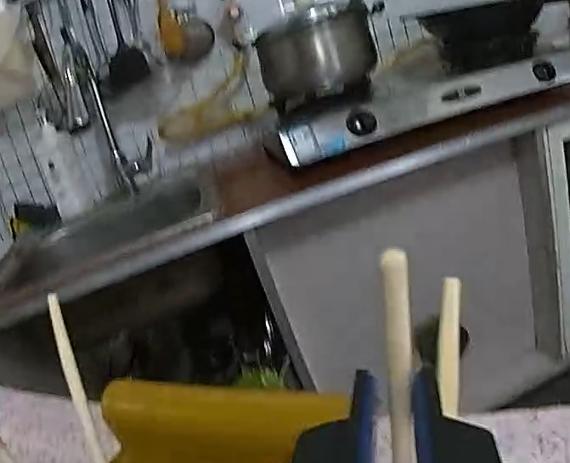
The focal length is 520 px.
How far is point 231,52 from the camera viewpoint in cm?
130.2

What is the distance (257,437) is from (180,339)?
1098 millimetres

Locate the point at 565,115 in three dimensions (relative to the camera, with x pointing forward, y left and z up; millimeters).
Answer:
(906, -542, 235)

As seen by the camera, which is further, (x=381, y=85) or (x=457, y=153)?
(x=381, y=85)

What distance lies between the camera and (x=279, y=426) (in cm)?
14.9

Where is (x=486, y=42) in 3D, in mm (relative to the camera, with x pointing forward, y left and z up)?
(1041, -429, 425)

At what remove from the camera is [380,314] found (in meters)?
1.023

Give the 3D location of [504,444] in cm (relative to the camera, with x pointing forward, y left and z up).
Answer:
(28.2, -13.1, -13.3)

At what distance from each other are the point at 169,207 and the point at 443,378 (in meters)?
0.959

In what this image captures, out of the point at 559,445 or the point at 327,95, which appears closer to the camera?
the point at 559,445

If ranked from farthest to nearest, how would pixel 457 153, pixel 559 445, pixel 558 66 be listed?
pixel 558 66 → pixel 457 153 → pixel 559 445

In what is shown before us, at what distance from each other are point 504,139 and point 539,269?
1.049ft

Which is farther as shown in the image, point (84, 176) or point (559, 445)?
point (84, 176)

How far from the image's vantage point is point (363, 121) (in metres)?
0.910

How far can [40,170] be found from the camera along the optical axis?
1305 mm

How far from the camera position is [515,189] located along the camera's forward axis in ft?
3.349

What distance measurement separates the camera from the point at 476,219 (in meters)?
1.018

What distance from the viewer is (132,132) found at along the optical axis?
1281 millimetres

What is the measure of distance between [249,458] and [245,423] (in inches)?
0.52

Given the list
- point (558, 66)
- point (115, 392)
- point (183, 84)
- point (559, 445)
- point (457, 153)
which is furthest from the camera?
point (183, 84)

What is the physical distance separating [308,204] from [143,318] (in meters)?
0.376

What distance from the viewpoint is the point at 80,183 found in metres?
1.291

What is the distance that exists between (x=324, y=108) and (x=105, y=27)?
629mm
